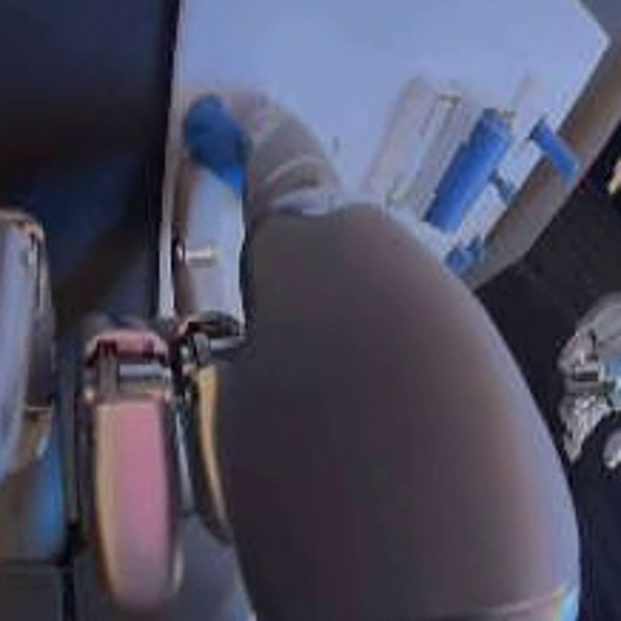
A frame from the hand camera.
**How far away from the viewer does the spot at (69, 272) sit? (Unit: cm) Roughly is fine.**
12cm.

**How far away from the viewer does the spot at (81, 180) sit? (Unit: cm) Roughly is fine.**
10cm.

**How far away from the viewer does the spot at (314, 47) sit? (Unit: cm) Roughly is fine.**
12cm.

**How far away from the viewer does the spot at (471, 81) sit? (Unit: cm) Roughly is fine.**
18cm.

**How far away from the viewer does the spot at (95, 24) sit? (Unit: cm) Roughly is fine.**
7cm.

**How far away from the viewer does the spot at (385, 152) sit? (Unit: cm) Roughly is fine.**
18cm.

